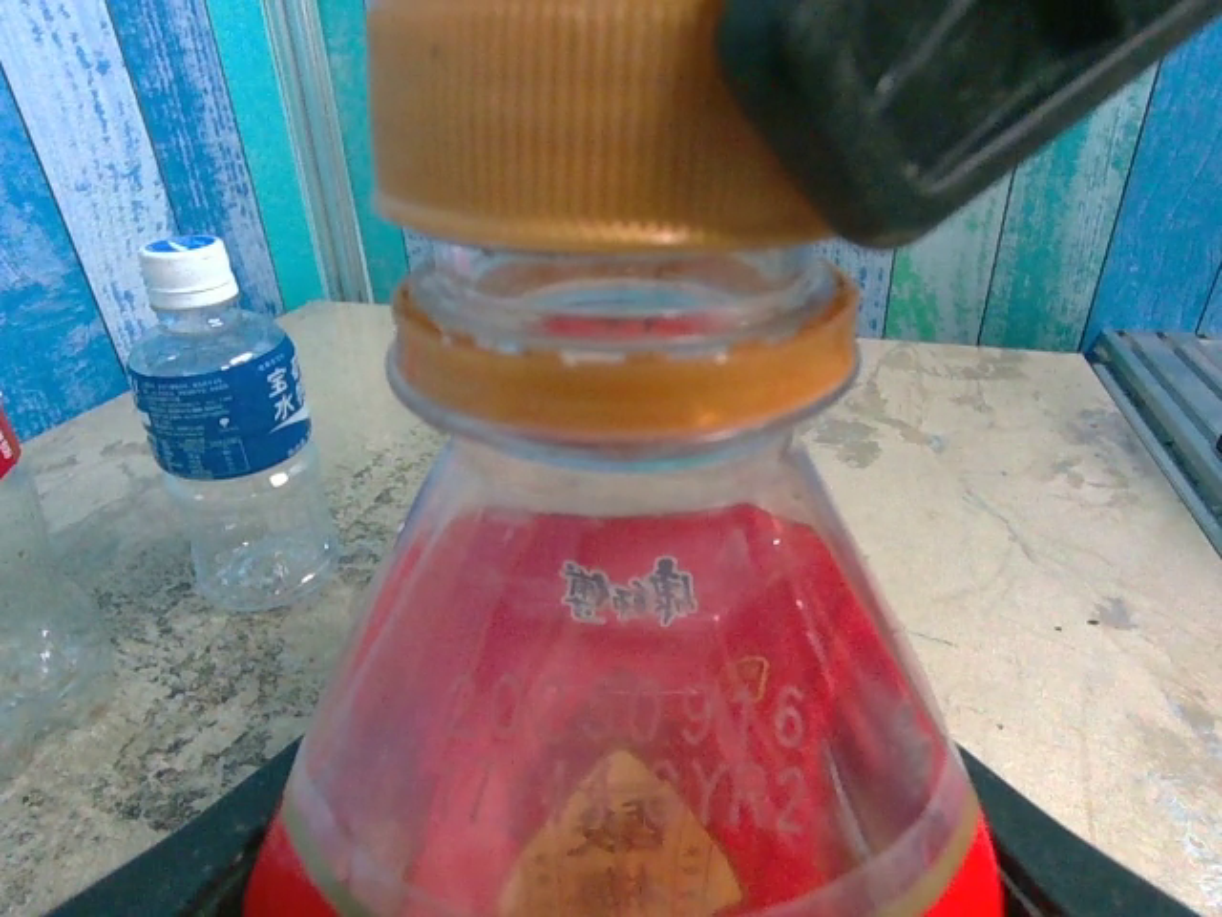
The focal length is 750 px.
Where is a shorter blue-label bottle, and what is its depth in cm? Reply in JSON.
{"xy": [214, 371], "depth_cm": 28.4}
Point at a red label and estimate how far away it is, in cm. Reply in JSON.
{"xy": [10, 449], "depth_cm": 24.1}
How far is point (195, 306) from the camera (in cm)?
28.3
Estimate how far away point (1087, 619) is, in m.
0.316
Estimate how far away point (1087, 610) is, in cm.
32.2
